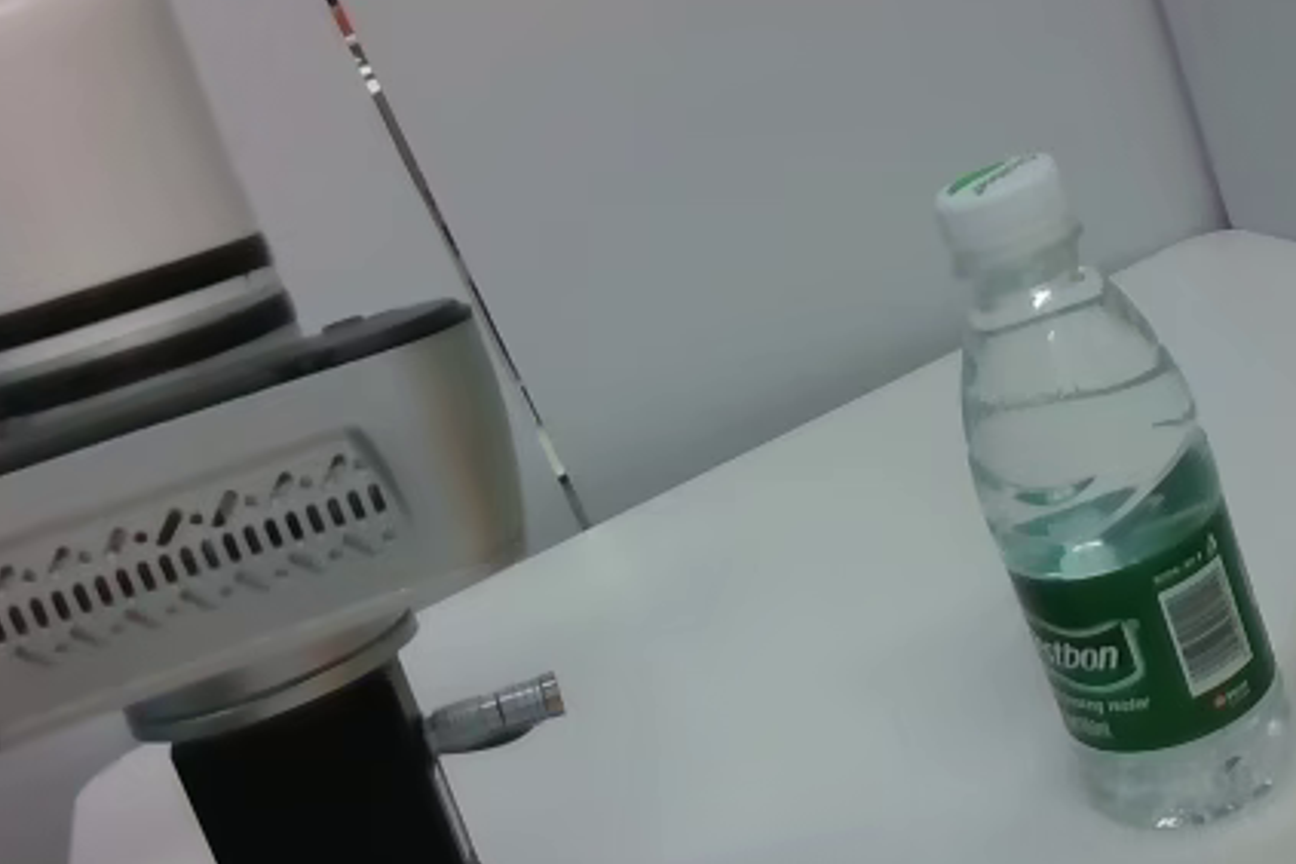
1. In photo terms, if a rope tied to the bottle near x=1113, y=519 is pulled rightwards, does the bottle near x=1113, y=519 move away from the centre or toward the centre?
away from the centre
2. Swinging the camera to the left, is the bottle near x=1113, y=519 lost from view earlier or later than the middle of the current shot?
earlier
